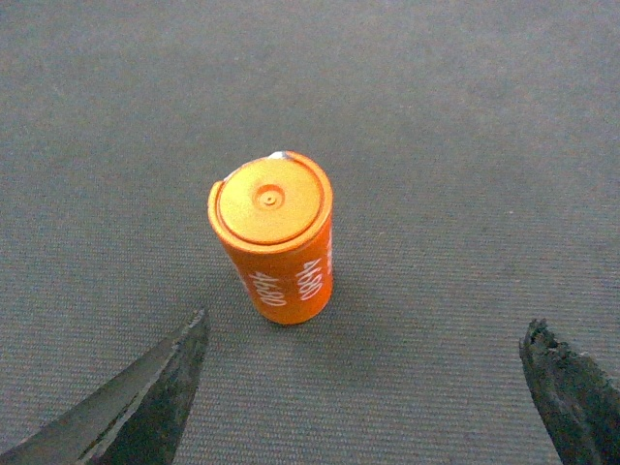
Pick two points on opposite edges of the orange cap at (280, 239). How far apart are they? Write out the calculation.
Actual size ~ 4.1 cm
Edge pixels: (234, 264), (331, 212)
Size in the image = sqrt((331 - 234)**2 + (264 - 212)**2) = 110 px
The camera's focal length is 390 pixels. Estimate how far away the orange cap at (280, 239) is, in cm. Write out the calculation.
Distance from the camera = focal length * actual size / size in the image = 390 * 4.1 / 110 = 14.5 cm
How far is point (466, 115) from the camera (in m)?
0.283
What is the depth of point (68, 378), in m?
0.192
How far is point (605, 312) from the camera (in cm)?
20.2
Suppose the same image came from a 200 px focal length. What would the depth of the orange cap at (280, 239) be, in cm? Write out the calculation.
Distance from the camera = focal length * actual size / size in the image = 200 * 4.1 / 110 = 7.5 cm
